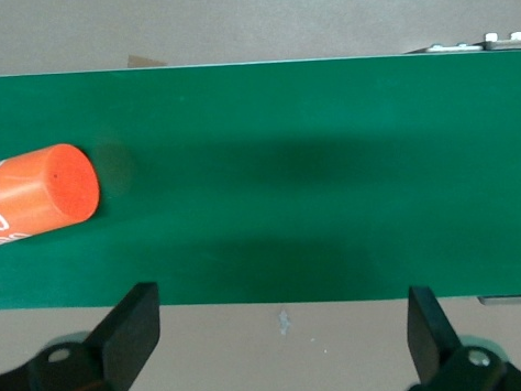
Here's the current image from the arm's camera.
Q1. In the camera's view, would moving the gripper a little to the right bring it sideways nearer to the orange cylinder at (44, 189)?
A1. no

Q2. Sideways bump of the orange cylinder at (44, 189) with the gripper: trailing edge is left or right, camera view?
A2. right

